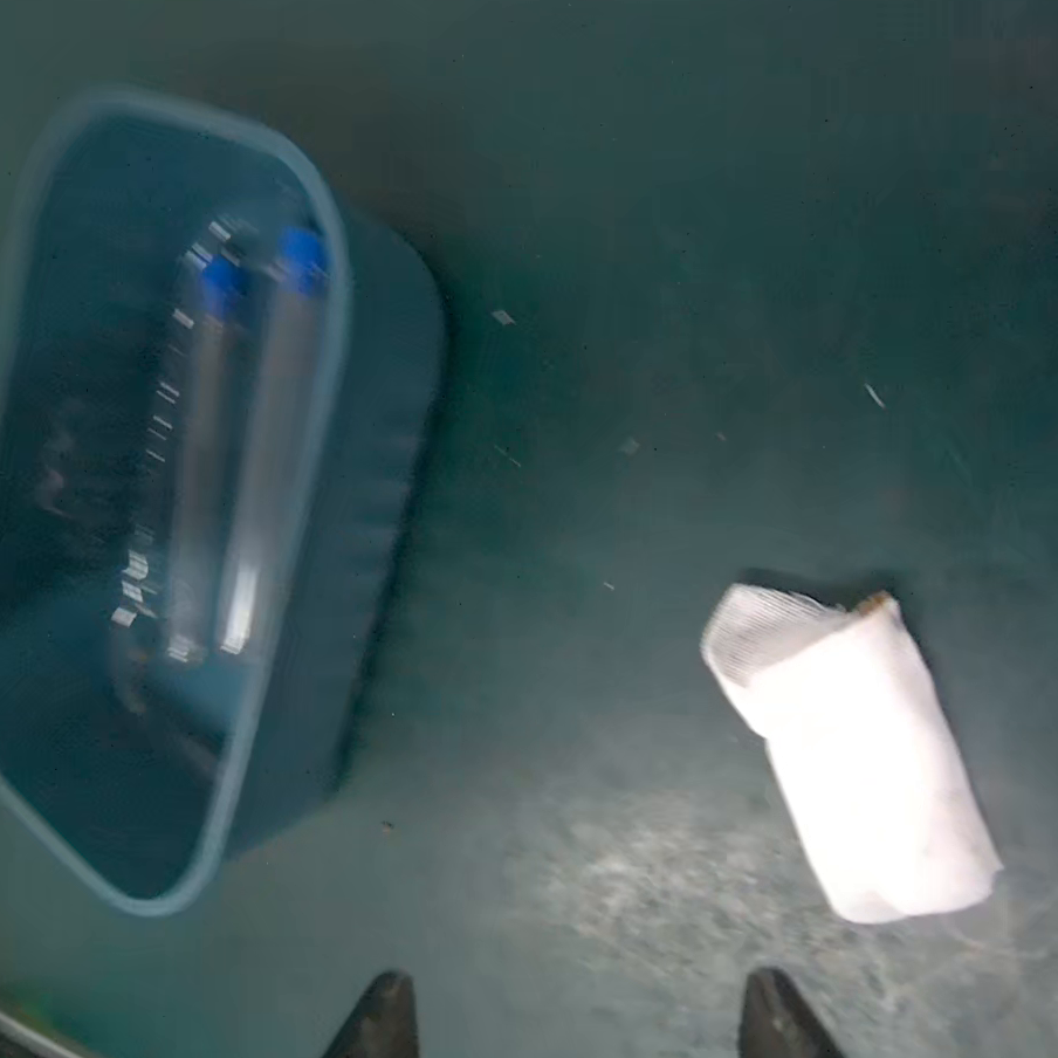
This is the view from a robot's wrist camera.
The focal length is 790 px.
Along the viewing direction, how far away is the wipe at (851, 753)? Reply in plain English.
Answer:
The estimated depth of the wipe at (851, 753) from the camera is 21.5cm.
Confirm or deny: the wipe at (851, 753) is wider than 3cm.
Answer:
Yes
